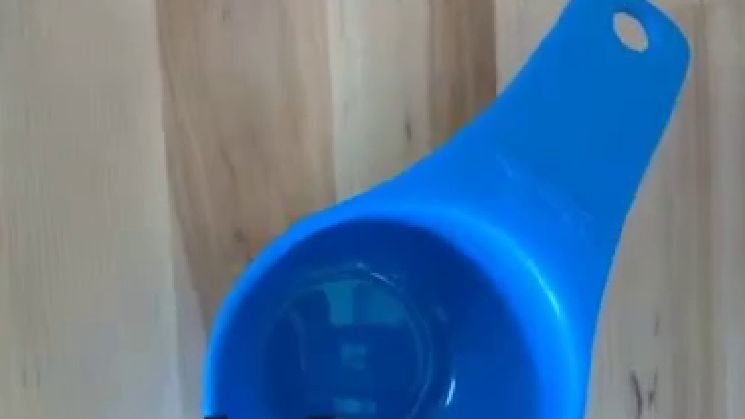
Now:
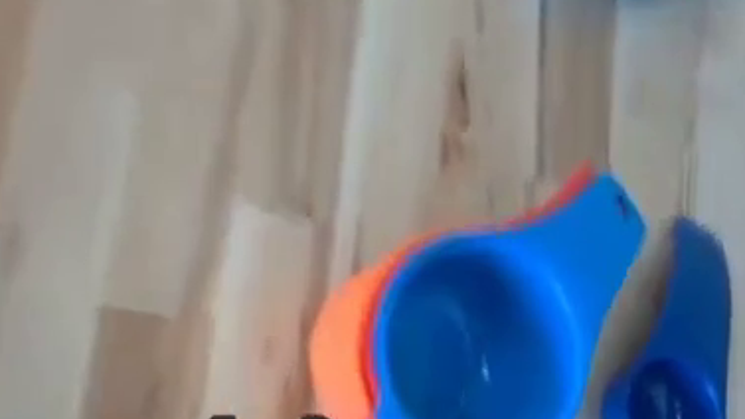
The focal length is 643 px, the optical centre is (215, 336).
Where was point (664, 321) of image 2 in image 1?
out of view
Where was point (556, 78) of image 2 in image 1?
out of view
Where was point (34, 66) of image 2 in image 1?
out of view
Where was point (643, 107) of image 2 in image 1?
out of view
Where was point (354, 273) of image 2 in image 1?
out of view
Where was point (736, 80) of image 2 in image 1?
out of view
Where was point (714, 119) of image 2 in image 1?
out of view
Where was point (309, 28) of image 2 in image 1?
out of view
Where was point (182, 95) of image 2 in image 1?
out of view
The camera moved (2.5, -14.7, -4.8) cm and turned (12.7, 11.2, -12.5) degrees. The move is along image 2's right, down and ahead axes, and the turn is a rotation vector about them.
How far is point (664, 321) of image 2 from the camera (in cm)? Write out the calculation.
Match in image 1: out of view, so can't triangulate
Depth ≈ 27.5 cm
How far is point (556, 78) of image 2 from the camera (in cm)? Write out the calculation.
Match in image 1: out of view, so can't triangulate
Depth ≈ 30.0 cm
